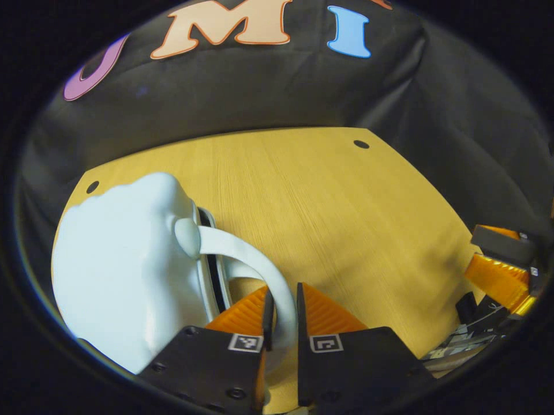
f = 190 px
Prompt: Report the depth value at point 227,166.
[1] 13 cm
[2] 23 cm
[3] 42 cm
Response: 3

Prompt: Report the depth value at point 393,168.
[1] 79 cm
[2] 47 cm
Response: 2

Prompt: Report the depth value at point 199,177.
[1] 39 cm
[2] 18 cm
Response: 1

